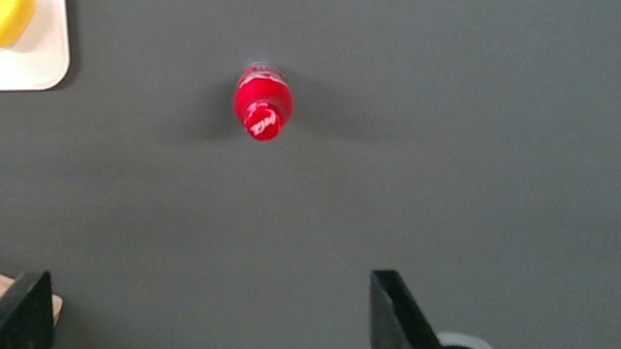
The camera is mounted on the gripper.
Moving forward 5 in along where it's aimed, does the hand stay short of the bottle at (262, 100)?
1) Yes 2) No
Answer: 1)
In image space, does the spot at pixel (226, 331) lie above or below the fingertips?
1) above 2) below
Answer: 2)
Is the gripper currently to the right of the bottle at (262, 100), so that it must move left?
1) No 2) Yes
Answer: 1)
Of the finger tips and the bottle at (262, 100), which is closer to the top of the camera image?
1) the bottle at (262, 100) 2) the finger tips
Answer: 1)
